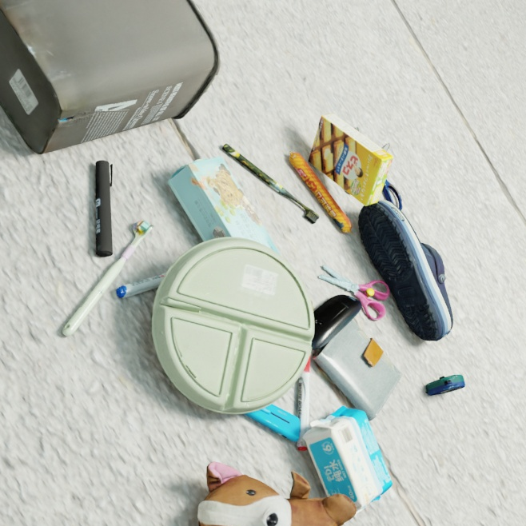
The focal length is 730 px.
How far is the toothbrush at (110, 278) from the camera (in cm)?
91.0
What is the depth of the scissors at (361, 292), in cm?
115.9
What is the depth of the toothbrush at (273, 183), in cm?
113.1
